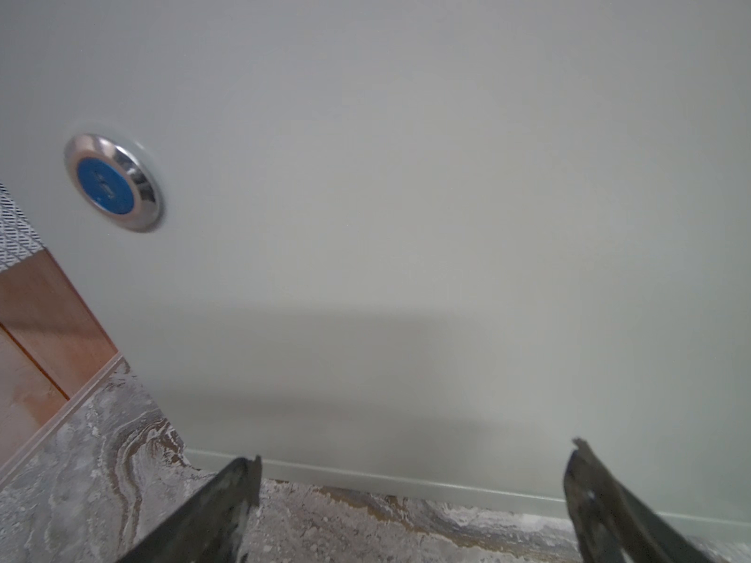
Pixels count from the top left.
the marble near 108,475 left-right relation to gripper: left
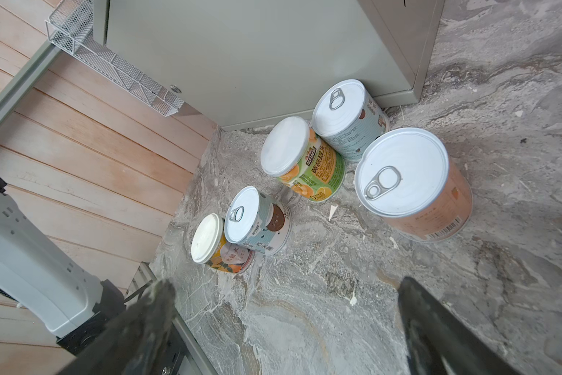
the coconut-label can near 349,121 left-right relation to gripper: right
